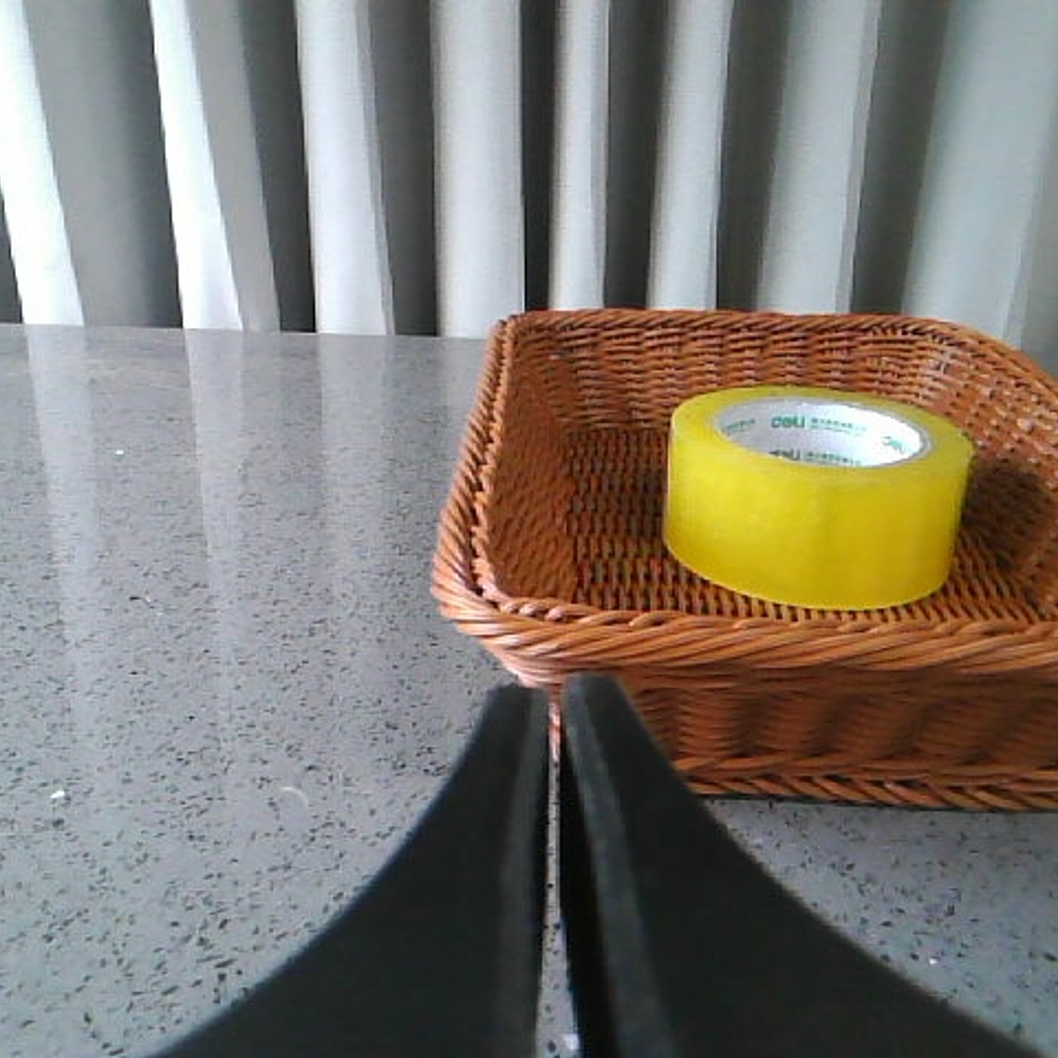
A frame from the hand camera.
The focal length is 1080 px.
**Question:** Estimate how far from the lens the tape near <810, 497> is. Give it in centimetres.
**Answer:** 37 centimetres

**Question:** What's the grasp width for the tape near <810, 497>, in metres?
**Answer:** 0.10 metres

